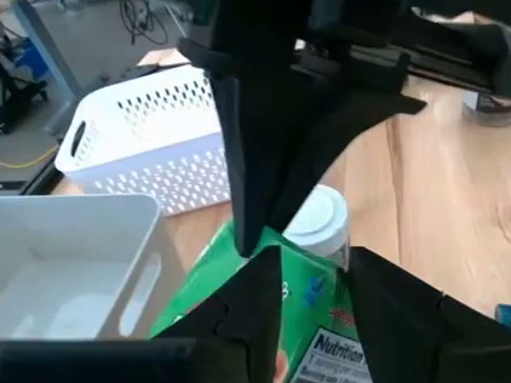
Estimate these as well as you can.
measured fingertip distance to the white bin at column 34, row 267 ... 35.7 cm
